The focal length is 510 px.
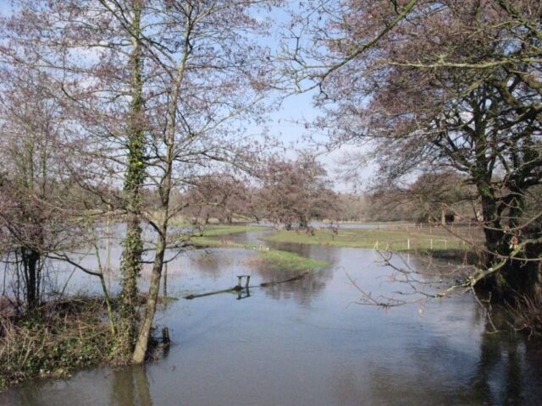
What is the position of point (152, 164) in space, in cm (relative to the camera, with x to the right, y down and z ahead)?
(-244, -79, 1049)

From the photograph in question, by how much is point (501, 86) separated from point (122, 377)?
9858mm

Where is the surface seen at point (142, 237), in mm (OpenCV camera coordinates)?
(-2789, 746, 11117)

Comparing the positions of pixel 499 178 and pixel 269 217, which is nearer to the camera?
pixel 269 217

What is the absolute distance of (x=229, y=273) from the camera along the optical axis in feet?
81.1

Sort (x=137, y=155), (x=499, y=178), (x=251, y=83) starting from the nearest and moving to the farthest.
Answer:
(x=251, y=83) < (x=137, y=155) < (x=499, y=178)

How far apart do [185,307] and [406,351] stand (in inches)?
303

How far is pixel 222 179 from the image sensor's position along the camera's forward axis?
10656 millimetres

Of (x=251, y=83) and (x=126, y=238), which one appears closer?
(x=251, y=83)

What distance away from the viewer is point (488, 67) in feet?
22.2

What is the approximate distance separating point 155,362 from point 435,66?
804 centimetres

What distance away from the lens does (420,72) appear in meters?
7.55

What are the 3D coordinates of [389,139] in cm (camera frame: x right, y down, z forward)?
(252, -134, 1085)

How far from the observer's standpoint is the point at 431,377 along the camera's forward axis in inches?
395

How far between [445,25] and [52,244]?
26.3 ft

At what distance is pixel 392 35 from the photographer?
8625 millimetres

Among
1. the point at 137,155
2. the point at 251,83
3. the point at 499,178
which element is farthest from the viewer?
the point at 499,178

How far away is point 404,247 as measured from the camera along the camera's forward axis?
38.3 m

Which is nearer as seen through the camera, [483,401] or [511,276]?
[483,401]

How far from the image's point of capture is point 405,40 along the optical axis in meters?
8.57

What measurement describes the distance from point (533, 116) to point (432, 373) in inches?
209

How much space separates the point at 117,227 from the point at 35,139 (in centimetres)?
244

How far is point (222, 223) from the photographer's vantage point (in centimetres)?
1164
